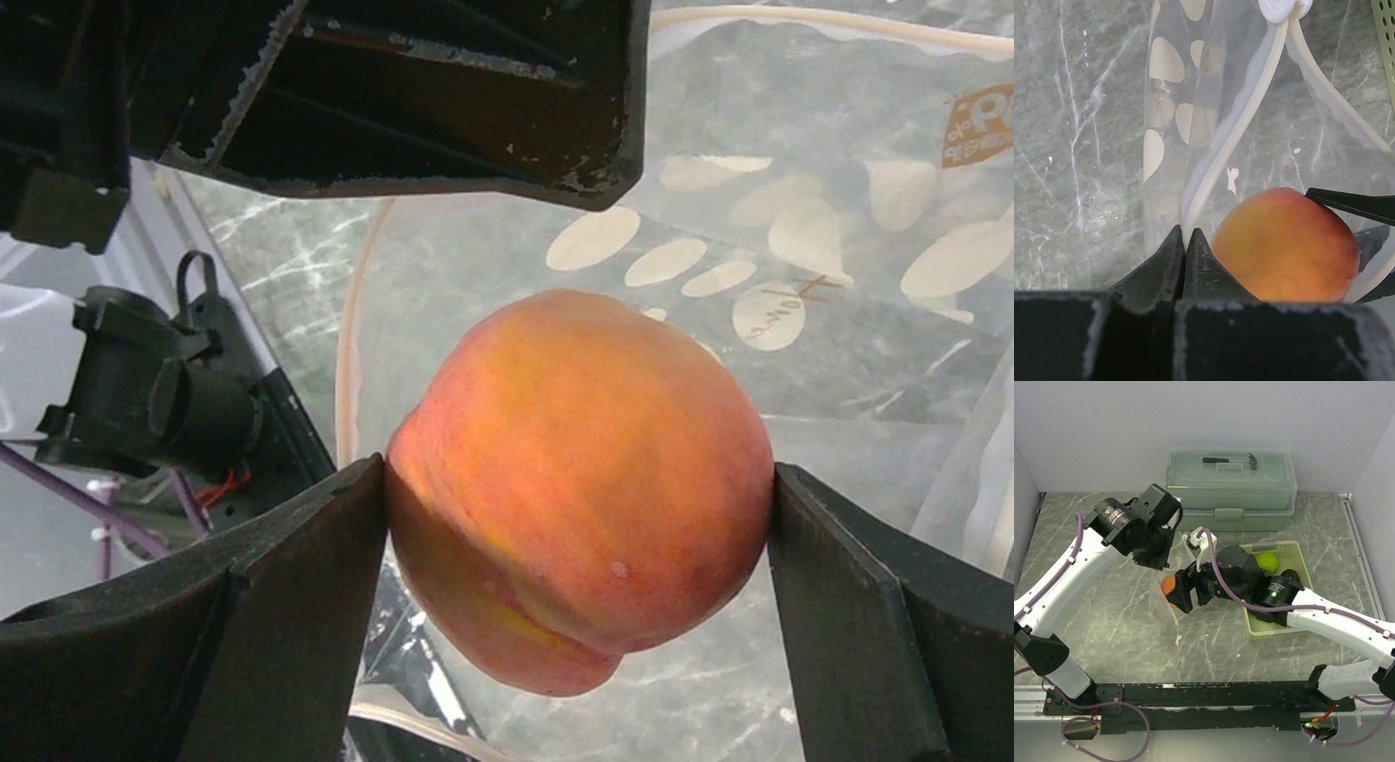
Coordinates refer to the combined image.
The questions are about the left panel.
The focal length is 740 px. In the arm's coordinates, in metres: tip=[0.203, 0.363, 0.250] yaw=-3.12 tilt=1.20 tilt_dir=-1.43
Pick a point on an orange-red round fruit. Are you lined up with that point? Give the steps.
Orange-red round fruit: pixel (584, 426)
Where the gripper would land if lowered straight down: (582, 479)
Gap right in the picture ≈ 0.011 m
Gap up in the picture ≈ 0.003 m
Picture right, in the arm's axes = (cos(yaw), sin(yaw)) = (cos(-3.12), sin(-3.12)) = (-1.000, -0.022)
Picture up, in the arm's axes = (-sin(yaw), cos(yaw)) = (0.022, -1.000)
Move = gap right · picture right + gap up · picture up = 0.011 · (-1.000, -0.022) + 0.003 · (0.022, -1.000) = (-0.011, -0.003) m
New position = tip + move = (0.203, 0.363) + (-0.011, -0.003) = (0.192, 0.360) m
Distance to move = √((-0.011)² + (-0.003)²) = 0.011 m
Lined up (within 0.02 m)? 0.011 < 0.02, so yes
